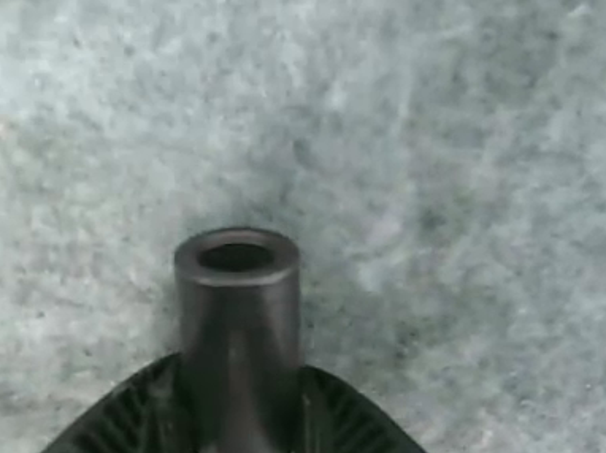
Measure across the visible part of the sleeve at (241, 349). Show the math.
Actual size ≈ 1.8 cm
Opposite edges: (181, 352), (300, 348)
Size in the image = √((300 - 181)² + (352 - 348)²) = 119 px
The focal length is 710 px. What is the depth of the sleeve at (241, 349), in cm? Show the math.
Depth = focal length · actual size / size in the image = 710 · 1.8 / 119 = 10.7 cm
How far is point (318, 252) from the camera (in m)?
0.119
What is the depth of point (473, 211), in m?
0.118
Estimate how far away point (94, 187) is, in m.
0.116
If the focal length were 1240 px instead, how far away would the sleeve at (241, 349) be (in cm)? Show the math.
Depth = focal length · actual size / size in the image = 1240 · 1.8 / 119 = 18.8 cm
